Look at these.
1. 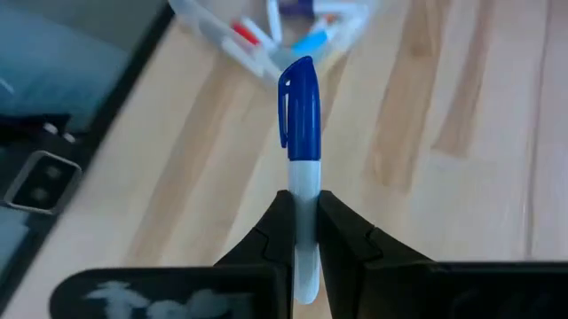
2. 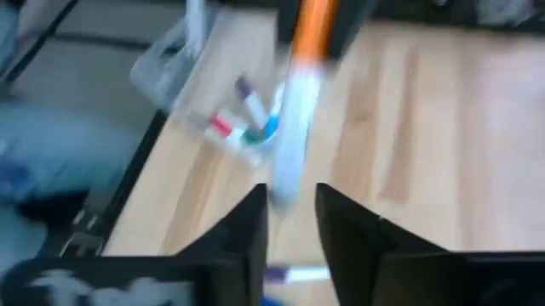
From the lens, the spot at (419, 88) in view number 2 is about 36cm away.
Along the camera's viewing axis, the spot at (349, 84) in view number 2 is 38cm out.
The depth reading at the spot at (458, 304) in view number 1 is 4cm.
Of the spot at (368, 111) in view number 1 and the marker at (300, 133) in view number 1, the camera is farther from the spot at (368, 111) in view number 1.
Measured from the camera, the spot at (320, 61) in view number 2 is 9cm away.
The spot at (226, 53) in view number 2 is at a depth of 42cm.
